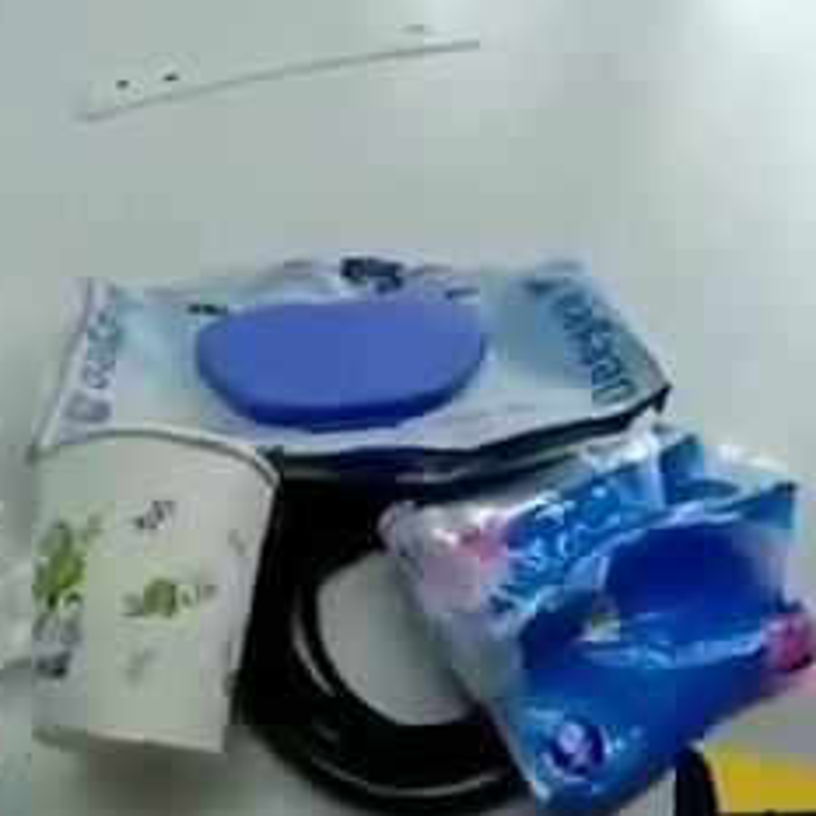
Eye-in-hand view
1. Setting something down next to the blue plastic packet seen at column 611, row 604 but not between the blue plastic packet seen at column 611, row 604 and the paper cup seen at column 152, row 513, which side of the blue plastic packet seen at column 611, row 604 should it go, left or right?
right
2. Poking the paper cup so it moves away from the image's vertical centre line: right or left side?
right
